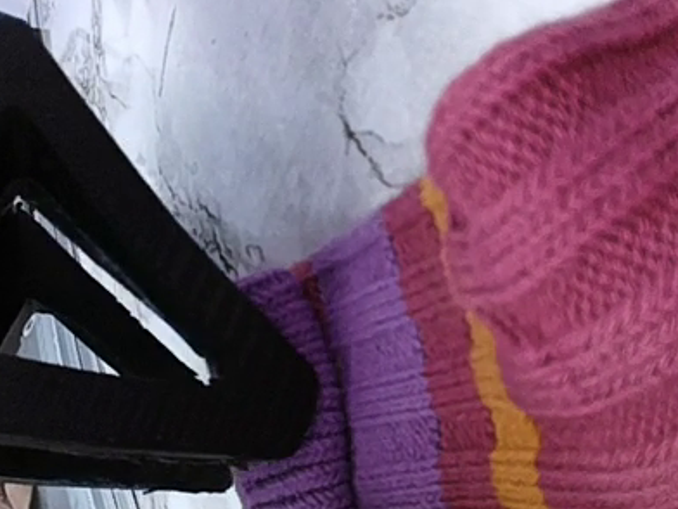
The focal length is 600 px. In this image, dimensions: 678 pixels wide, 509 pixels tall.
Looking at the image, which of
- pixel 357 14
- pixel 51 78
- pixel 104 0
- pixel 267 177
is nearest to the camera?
pixel 51 78

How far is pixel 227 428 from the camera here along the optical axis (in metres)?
0.080

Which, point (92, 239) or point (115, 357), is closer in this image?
point (92, 239)

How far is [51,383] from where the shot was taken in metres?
0.067

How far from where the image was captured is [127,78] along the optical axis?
207 mm

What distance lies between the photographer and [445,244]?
7.0 centimetres

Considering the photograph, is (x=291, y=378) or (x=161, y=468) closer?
(x=291, y=378)

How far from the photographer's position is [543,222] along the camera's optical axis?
0.176ft

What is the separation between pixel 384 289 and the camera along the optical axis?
3.39 inches

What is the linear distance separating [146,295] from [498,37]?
0.063 m

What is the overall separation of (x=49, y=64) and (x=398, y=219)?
5.7 cm

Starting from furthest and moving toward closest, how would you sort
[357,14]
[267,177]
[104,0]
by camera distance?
[104,0] → [267,177] → [357,14]

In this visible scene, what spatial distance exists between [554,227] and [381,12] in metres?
0.057

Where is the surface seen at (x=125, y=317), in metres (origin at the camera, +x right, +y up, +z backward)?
(-0.048, -0.014, -0.127)

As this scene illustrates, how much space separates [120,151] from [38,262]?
57 millimetres

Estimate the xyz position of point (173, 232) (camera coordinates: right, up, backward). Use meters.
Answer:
(-0.024, 0.003, -0.086)

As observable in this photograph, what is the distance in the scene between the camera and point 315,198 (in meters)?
0.108

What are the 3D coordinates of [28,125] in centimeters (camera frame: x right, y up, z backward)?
(-4.5, 1.9, -7.7)

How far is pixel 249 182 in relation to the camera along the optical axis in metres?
0.128

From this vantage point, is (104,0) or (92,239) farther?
(104,0)

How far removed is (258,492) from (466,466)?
37 millimetres

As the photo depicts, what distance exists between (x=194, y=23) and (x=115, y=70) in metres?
0.084

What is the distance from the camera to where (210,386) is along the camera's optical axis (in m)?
0.081
